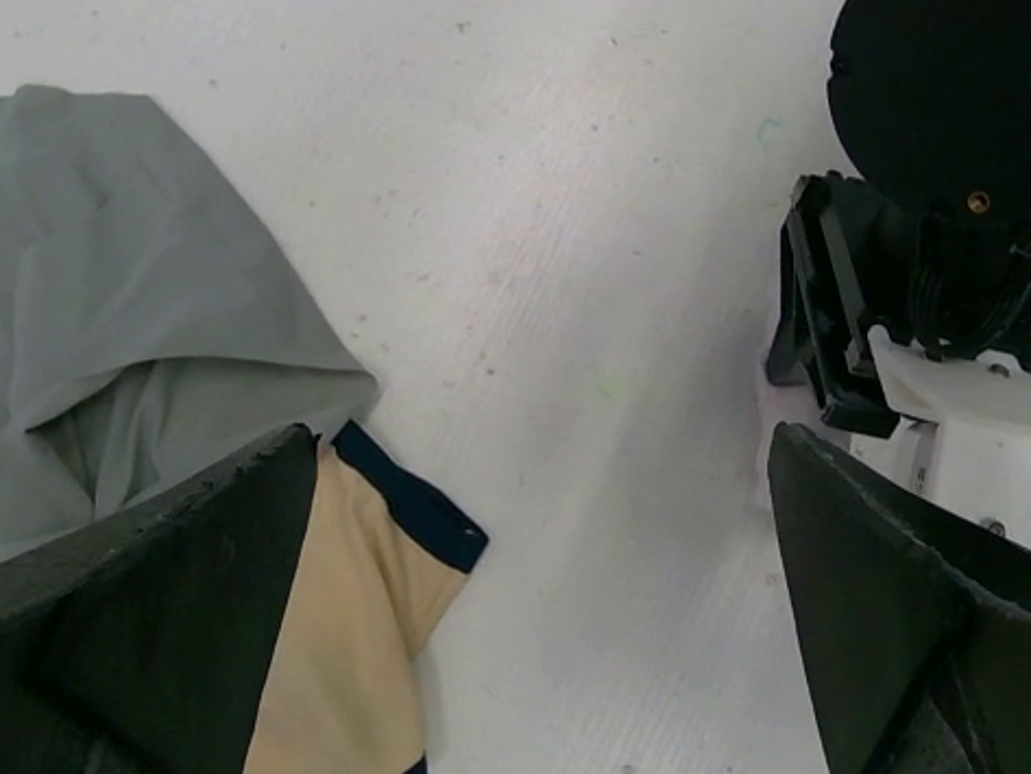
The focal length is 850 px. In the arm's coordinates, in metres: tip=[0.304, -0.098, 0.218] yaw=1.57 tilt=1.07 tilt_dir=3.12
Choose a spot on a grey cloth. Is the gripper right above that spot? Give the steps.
Grey cloth: at (101, 323)
Spot straight below the gripper: (544, 468)
Gap right in the picture ≈ -0.171 m
Gap up in the picture ≈ 0.052 m
Picture right, in the arm's axes = (cos(yaw), sin(yaw)) = (cos(1.57), sin(1.57)) = (0.001, 1.000)
Picture up, in the arm's axes = (-sin(yaw), cos(yaw)) = (-1.000, 0.001)
Move = gap right × picture right + gap up × picture up = -0.171 × (0.001, 1.000) + 0.052 × (-1.000, 0.001) = (-0.052, -0.171) m
Goal = tip + move = (0.304, -0.098) + (-0.052, -0.171) = (0.252, -0.269) m
Distance to move = √((-0.052)² + (-0.171)²) = 0.179 m
Lined up (within 0.02 m)? 0.179 ≥ 0.02, so no
